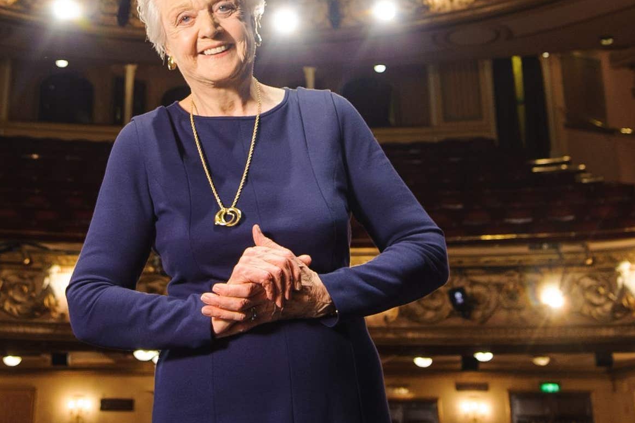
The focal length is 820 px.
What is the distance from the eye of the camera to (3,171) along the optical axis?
12575 mm

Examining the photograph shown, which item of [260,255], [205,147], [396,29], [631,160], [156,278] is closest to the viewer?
[260,255]

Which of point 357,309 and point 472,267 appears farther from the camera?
point 472,267

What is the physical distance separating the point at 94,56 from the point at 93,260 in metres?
11.8

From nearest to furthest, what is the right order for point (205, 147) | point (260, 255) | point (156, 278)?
point (260, 255) < point (205, 147) < point (156, 278)

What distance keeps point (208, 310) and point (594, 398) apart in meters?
13.9

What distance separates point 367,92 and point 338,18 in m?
6.09

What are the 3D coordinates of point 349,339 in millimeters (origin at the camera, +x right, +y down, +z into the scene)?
(38, 163, 1073)

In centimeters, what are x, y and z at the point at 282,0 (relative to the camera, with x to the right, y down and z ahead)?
(-51, -304, 1162)

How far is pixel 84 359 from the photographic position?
1220 cm

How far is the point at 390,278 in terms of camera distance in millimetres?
1046

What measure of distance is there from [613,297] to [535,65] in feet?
27.4

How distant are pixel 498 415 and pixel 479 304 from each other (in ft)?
17.6

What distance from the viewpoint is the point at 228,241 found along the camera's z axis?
3.49 feet

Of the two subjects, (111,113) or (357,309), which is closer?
(357,309)

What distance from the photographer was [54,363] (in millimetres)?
10009

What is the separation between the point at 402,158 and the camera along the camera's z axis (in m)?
14.8

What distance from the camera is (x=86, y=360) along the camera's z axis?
1235 cm

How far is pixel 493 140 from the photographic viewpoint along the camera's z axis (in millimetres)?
16370

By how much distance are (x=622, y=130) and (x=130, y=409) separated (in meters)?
9.75

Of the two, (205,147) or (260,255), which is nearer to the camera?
(260,255)

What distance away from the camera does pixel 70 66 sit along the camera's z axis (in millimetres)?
16437

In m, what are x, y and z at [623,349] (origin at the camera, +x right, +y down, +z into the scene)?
(3.11, 1.40, 8.98)
